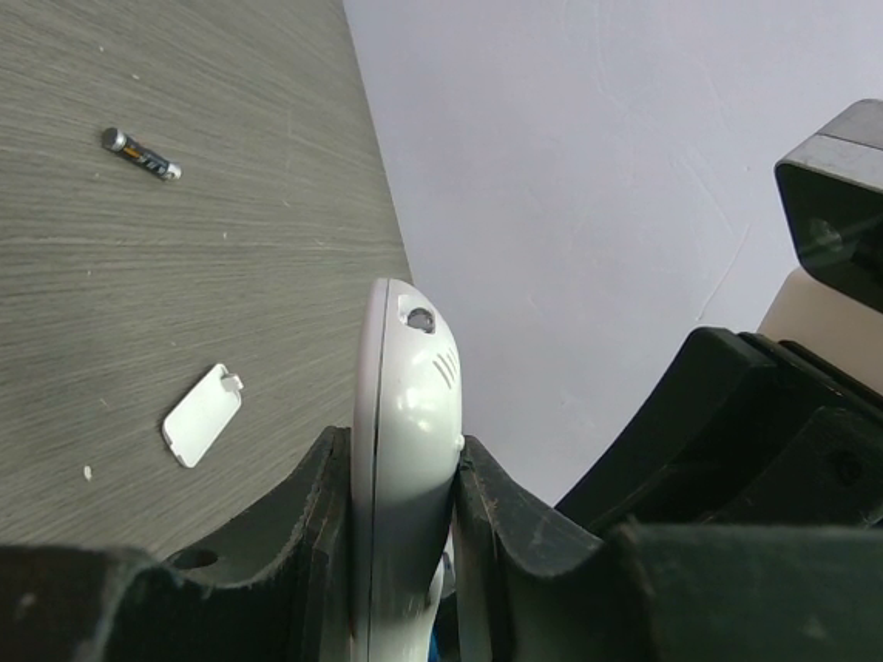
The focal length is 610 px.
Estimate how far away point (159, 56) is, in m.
0.329
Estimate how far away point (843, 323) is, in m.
0.152
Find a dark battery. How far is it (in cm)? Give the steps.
Position in the image: (116, 139)
Endpoints: (104, 134), (178, 178)
Size in pixels = √((178 - 104)² + (178 - 134)²) = 86 px
Real size ≈ 4.1 cm
Depth = focal length × real size / size in pixels = 610 × 4.1 / 86 = 29.1 cm
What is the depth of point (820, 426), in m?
0.131
